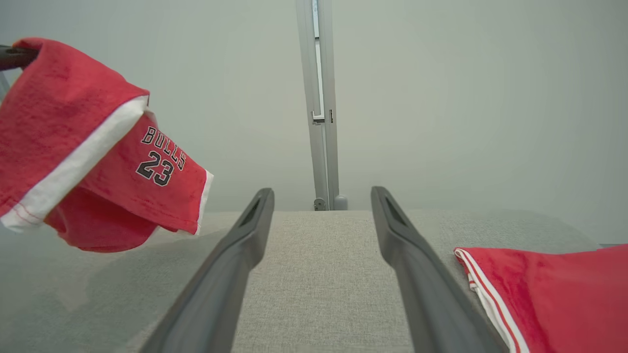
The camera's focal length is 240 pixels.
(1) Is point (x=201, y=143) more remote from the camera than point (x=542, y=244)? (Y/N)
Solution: Y
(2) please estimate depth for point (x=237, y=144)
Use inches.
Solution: 28.1in
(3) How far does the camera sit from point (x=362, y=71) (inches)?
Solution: 23.7in
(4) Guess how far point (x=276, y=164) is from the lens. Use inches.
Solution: 28.5in
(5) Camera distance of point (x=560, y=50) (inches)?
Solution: 20.7in
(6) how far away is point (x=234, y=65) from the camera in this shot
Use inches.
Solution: 24.7in
